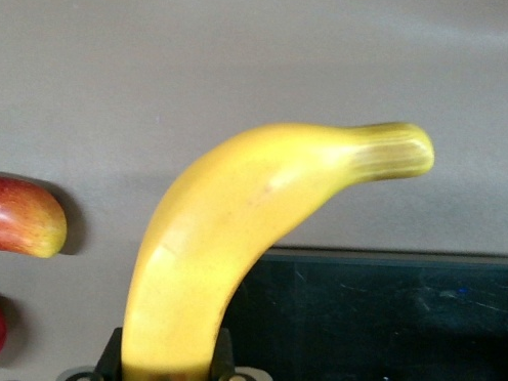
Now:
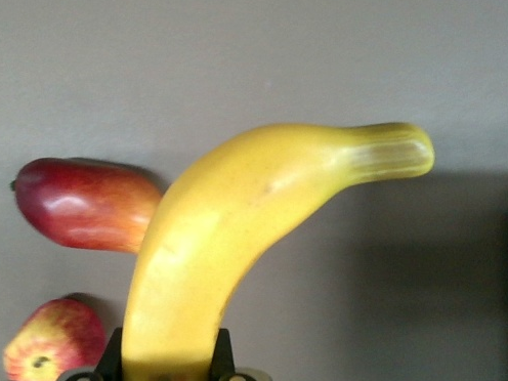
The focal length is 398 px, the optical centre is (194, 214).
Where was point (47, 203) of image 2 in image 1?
out of view
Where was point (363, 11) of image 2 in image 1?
[236, 66]
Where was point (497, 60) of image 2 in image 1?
[344, 113]
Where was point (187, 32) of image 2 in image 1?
[95, 73]
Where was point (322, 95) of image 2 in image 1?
[202, 132]
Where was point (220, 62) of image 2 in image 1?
[120, 100]
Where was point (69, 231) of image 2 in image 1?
out of view
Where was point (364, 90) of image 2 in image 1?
[236, 130]
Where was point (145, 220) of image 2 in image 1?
[37, 225]
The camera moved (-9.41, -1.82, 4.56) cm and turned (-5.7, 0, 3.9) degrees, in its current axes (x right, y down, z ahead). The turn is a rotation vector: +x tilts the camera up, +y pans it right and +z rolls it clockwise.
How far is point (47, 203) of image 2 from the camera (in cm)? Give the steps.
In image 1: out of view, so can't triangulate
Estimated depth ~ 27.4 cm
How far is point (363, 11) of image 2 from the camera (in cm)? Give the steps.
In image 1: (236, 66)
Lens distortion: small
With the camera's turn undone = (236, 66) rotated by (5.7, 0, -3.9) degrees = (226, 16)
Shift in x = 226 - 363 = -137 px
Pixels from centre = 226 - 194 = 32 px
Depth = (focal length * move right - pixels from centre * move ahead) / shift = (398 * (-9.41) - 32 * 4.56) / (-137) = (-3745.18 - 145.92) / (-137) = -3891.1 / (-137) = 28.4 cm
